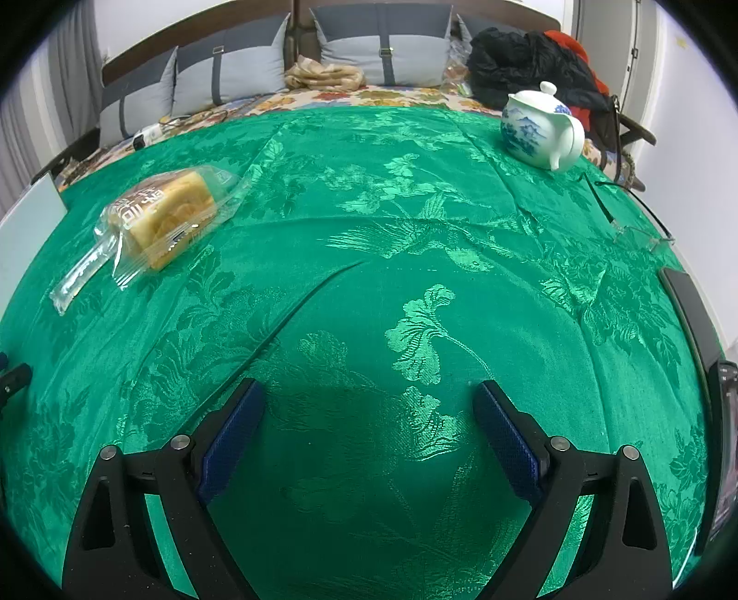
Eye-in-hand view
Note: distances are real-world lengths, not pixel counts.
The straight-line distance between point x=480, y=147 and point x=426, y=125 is 8.8 centimetres.
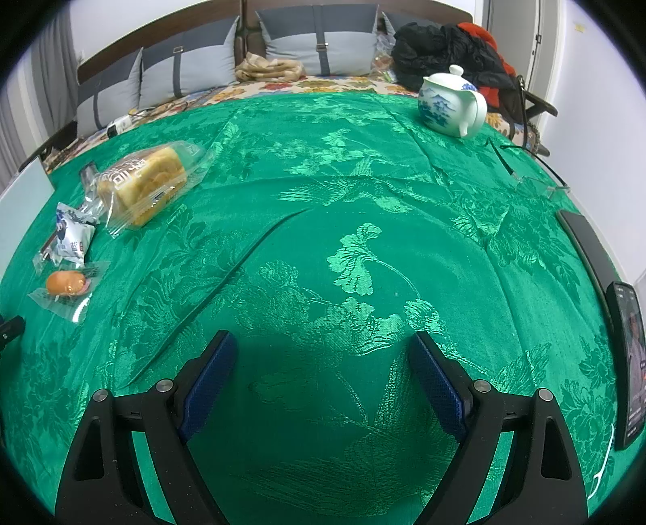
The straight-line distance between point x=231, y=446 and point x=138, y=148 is 44.9 centimetres.
